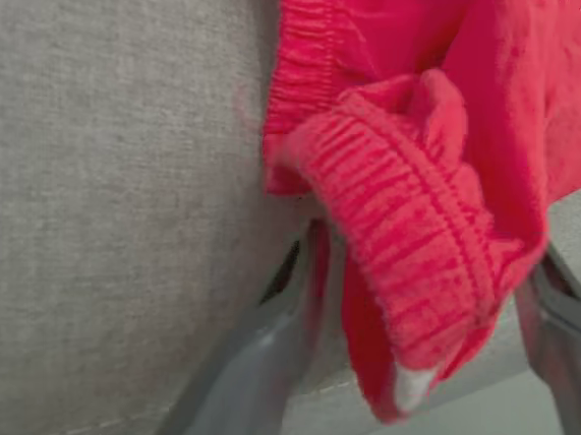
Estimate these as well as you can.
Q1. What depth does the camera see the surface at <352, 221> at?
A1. Roughly 88mm

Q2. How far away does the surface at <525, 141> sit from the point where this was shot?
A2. Roughly 93mm

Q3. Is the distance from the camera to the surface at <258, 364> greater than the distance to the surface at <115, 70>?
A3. No

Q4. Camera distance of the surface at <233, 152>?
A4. Roughly 131mm

